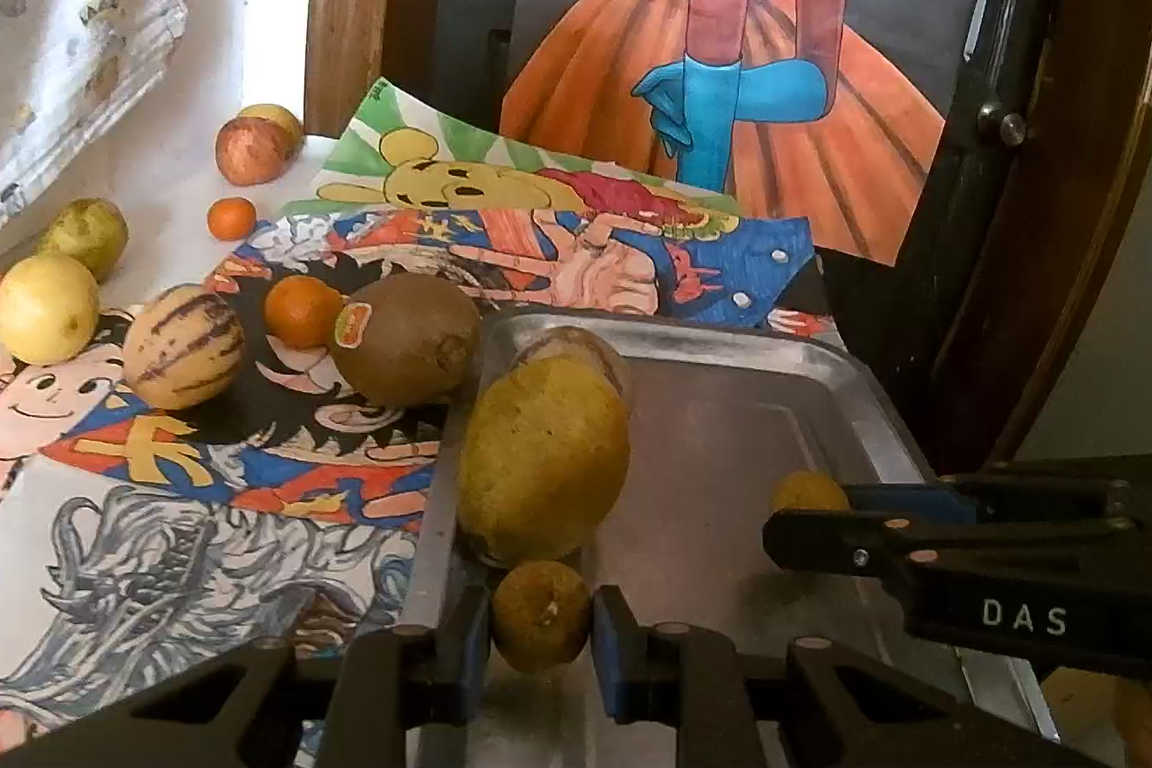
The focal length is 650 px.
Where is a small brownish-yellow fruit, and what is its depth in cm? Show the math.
Pixel: (541, 605)
Opposite edges: (541, 561), (541, 671)
Size in the image = 671 - 561 = 110 px
Actual size ~ 2.5 cm
Distance = focal length * actual size / size in the image = 650 * 2.5 / 110 = 14.8 cm
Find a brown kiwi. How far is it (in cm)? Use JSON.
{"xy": [405, 338], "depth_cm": 23.1}
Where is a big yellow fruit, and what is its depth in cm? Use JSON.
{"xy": [47, 294], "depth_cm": 22.7}
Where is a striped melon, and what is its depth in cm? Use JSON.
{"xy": [183, 349], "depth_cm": 21.5}
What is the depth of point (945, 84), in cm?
65.3
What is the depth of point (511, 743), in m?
0.155
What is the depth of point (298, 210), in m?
0.433
